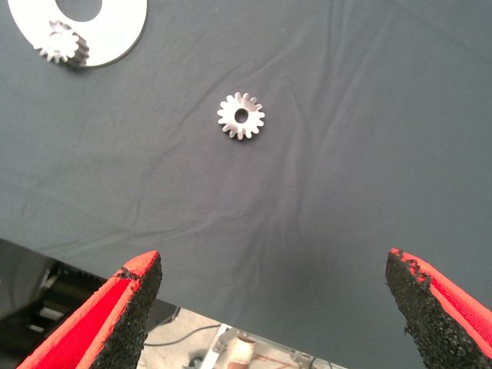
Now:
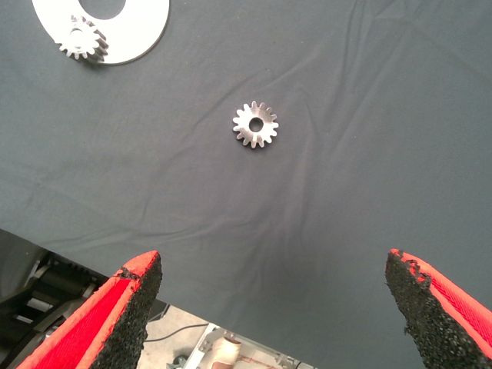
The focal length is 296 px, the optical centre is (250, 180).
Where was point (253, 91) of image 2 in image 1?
[237, 82]
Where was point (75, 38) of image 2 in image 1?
[54, 41]
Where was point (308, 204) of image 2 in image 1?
[302, 193]
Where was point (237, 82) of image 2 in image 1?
[220, 75]
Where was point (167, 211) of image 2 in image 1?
[160, 210]
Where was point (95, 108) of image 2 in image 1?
[81, 112]
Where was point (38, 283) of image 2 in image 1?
[48, 292]
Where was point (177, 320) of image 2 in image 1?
[189, 322]
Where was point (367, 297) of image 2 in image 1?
[370, 284]
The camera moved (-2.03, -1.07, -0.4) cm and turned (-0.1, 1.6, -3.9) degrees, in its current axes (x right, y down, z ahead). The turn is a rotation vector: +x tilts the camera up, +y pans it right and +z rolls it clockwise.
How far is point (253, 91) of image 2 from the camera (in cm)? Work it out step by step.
Same point in image 1: (237, 82)
Lens distortion: small
Without the rotation = (237, 82) rotated by (0.1, -1.6, 3.9) degrees = (235, 80)
Parallax in x = 235 - 253 = -18 px
Pixels from centre = 235 - 250 = -15 px
Depth = (focal length * move right - pixels from centre * move ahead) / parallax = (296 * (-2.03) - (-15) * (-0.4)) / (-18) = (-600.88 - 6) / (-18) = -606.88 / (-18) = 33.7 cm
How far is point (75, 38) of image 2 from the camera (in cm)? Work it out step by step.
Same point in image 1: (54, 41)
Lens distortion: small
Without the rotation = (54, 41) rotated by (0.1, -1.6, 3.9) degrees = (52, 24)
Parallax in x = 52 - 75 = -23 px
Pixels from centre = 52 - 250 = -198 px
Depth = (focal length * move right - pixels from centre * move ahead) / parallax = (296 * (-2.03) - (-198) * (-0.4)) / (-23) = (-600.88 - 79.2) / (-23) = -680.08 / (-23) = 29.6 cm
